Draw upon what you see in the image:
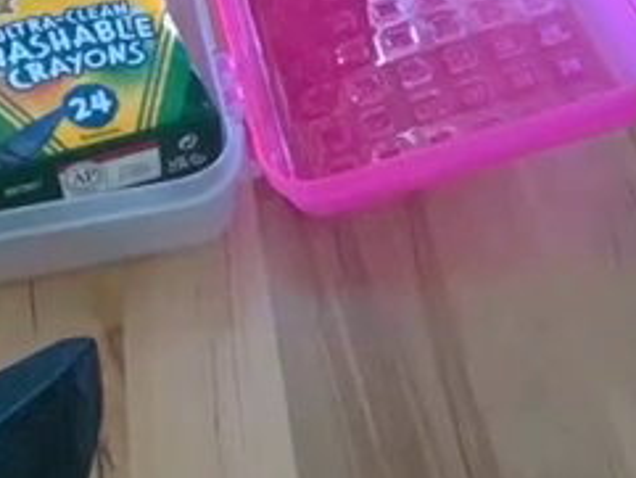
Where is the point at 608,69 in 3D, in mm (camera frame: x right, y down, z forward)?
(106, -62, 310)

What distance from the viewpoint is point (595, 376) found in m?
0.244

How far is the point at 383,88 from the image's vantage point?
30.8cm

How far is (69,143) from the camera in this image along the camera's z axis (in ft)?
0.811

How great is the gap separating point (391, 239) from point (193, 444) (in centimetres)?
8.8

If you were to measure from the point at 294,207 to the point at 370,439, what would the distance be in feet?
0.271

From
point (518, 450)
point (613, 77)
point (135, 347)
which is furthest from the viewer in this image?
point (613, 77)

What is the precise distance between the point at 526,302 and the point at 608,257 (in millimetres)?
32

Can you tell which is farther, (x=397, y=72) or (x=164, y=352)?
(x=397, y=72)

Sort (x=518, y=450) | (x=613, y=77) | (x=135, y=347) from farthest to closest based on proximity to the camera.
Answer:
(x=613, y=77) > (x=135, y=347) > (x=518, y=450)

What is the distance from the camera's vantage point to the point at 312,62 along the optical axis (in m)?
0.316

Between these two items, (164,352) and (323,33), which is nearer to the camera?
(164,352)

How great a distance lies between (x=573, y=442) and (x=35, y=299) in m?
0.163

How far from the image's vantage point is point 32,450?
0.291 feet

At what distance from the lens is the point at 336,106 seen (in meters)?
0.303

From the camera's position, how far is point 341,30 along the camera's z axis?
32.6cm

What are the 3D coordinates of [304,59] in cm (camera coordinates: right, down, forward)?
(-0.5, -6.6, 31.6)

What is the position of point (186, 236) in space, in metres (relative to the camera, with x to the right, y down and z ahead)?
(-0.040, -0.001, 0.262)

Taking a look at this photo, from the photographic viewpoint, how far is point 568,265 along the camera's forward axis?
26.6 cm

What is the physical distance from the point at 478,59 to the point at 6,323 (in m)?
0.186

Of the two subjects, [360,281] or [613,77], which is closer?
[360,281]

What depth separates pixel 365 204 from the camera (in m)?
0.261

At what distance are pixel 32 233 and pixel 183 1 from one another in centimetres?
13.7
